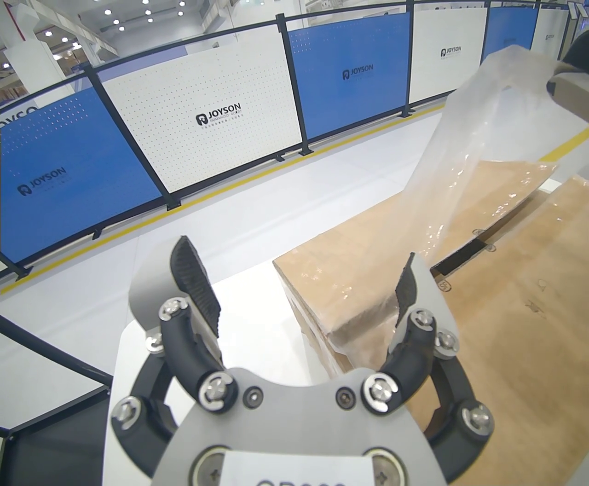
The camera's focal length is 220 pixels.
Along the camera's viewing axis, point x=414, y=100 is 104.4 inches out.
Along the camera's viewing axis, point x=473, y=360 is 5.0 inches out.
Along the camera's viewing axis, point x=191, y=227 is 71.9 inches out.
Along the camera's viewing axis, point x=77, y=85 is 53.8 inches out.
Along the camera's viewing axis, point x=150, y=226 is 77.4 inches out.
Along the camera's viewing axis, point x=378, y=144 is 89.0 inches out.
